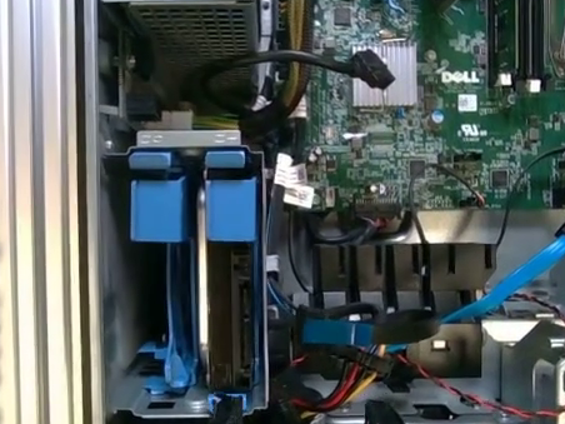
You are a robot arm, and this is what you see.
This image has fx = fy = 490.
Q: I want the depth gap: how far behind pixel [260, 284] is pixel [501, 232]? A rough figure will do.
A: ~4 inches
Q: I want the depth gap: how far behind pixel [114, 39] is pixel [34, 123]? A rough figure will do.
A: ~6 inches
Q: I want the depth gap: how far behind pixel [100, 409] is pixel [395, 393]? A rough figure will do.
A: ~3 inches
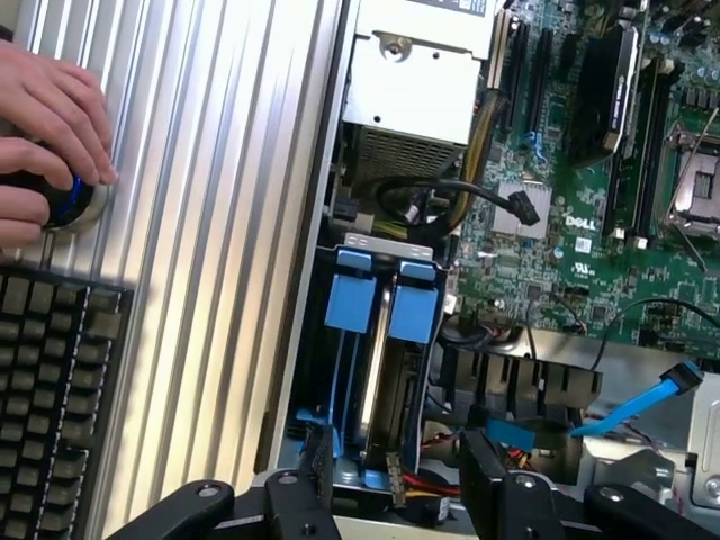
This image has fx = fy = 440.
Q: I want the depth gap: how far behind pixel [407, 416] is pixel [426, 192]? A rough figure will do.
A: ~6 inches
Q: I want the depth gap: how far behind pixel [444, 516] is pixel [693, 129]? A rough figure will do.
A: ~5 inches
